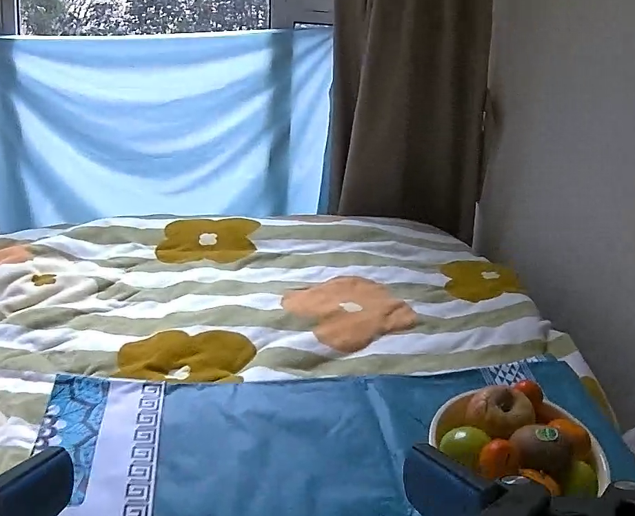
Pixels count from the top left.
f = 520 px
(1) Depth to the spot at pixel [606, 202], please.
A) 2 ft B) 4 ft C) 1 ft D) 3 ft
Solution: B)
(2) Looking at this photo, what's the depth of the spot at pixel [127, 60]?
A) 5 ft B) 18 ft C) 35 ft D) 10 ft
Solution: A)
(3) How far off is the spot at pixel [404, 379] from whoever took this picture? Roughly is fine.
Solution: 2 ft
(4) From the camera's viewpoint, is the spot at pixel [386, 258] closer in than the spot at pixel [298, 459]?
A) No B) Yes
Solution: A)
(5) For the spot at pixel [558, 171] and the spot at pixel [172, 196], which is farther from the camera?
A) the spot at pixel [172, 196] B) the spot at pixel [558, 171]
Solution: A)
